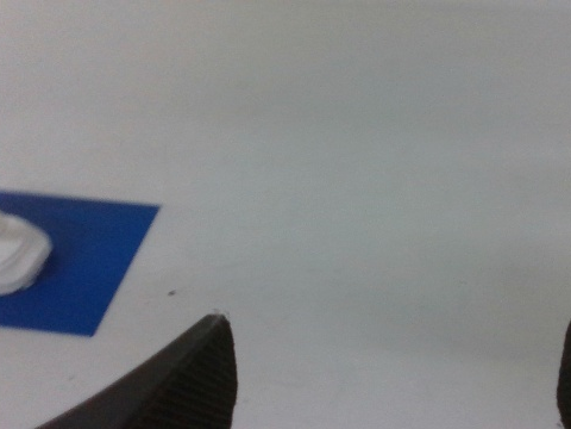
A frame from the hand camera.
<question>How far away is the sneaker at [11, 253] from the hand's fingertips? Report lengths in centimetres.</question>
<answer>About 29.5 centimeters from the sneaker at [11, 253].</answer>
